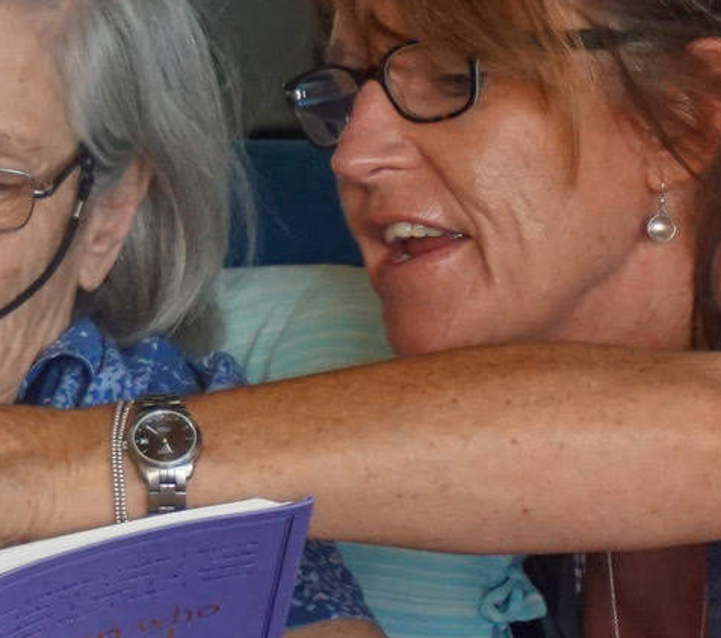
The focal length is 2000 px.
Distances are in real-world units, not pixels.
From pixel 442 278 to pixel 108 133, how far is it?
1.22 ft

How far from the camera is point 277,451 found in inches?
45.4

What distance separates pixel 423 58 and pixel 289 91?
156 millimetres

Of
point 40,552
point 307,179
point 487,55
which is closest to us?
point 40,552

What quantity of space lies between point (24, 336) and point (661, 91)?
580 millimetres

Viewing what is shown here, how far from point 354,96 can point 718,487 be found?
21.6 inches

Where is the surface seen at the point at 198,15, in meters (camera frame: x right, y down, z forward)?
(-0.15, -0.28, 1.87)

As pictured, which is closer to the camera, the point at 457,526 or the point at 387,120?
the point at 457,526

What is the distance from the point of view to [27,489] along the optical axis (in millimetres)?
1122

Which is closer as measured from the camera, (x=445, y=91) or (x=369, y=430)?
(x=369, y=430)

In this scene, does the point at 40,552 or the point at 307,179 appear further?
the point at 307,179

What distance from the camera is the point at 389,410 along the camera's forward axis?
1157mm

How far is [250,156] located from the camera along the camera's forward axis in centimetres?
203

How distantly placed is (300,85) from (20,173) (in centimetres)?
25

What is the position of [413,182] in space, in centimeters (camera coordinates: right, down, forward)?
(4, -10, 152)

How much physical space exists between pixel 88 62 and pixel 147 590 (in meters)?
0.66

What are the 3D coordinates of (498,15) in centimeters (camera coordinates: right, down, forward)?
(10, -22, 146)

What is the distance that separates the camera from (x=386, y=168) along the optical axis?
1.52 metres

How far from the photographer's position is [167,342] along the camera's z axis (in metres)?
1.83

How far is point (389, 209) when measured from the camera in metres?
1.53

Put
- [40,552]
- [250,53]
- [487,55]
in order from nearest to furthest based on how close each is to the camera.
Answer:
[40,552] → [487,55] → [250,53]

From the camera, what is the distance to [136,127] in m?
1.76

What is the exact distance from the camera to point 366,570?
5.93 ft
